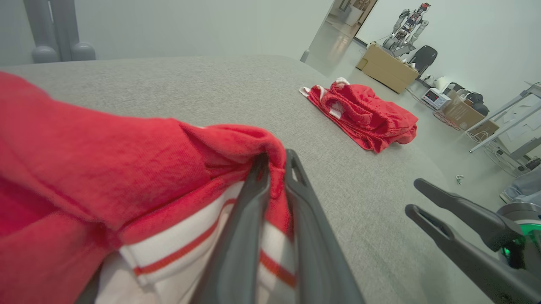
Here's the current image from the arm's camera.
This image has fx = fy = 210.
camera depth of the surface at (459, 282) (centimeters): 22
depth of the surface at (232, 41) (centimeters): 68
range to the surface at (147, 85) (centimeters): 22
